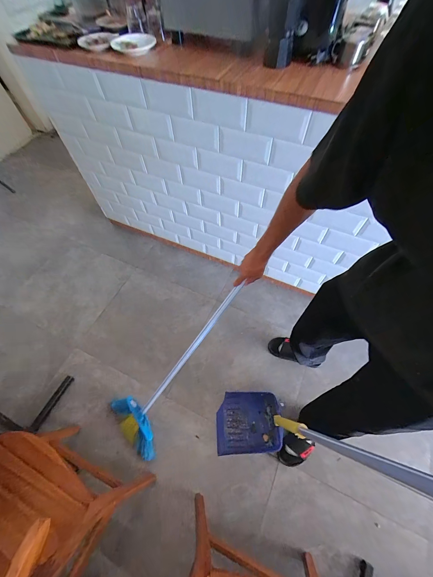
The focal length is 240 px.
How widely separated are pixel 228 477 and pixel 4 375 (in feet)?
4.30

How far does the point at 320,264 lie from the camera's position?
1.16 metres

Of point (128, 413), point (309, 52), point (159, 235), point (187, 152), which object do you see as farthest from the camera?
point (159, 235)

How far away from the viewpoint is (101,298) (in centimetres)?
150.8

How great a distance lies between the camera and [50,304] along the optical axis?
1550 millimetres

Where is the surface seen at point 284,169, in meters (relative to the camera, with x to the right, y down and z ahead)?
(0.247, -0.425, 0.852)

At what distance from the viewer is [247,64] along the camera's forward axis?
749 mm

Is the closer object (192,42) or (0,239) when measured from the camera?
(192,42)

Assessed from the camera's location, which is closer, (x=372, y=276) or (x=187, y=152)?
(x=372, y=276)

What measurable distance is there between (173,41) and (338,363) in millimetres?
1512

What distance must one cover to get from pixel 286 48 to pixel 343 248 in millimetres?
711

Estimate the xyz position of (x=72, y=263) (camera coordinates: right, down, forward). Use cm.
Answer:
(-99.3, -17.5, 164.3)

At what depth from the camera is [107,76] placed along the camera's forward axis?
86.6 centimetres

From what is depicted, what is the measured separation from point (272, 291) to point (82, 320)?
45.86 inches

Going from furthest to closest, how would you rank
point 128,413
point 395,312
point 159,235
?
point 159,235, point 128,413, point 395,312

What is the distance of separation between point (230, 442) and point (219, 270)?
952mm

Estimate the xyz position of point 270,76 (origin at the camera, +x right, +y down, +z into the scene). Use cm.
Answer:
(16.4, -63.8, 71.5)

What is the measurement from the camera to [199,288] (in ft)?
5.06

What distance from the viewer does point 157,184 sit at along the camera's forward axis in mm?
1212

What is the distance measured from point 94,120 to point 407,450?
7.116ft

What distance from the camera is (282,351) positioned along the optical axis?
4.187 feet

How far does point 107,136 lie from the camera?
3.731ft

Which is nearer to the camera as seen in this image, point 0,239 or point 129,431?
point 129,431
